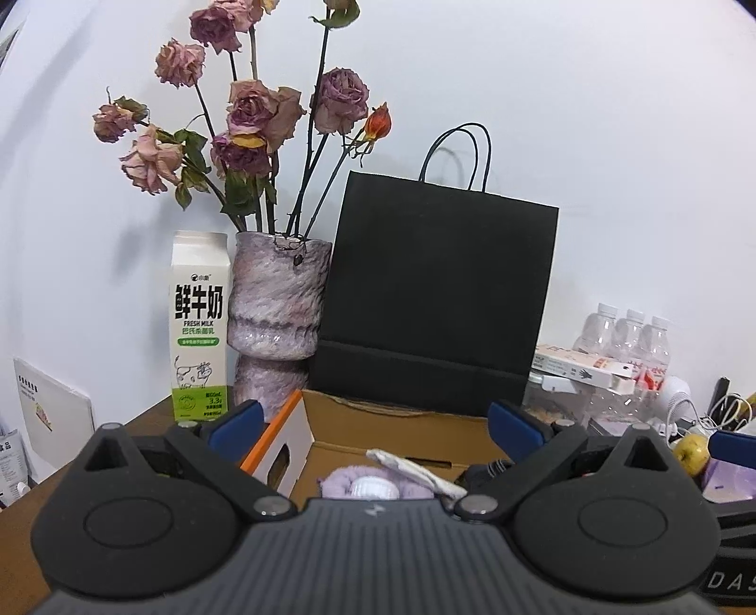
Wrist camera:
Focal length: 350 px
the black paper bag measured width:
25.1 cm
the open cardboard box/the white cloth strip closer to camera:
The white cloth strip
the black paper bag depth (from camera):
39.3 cm
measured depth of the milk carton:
37.5 cm
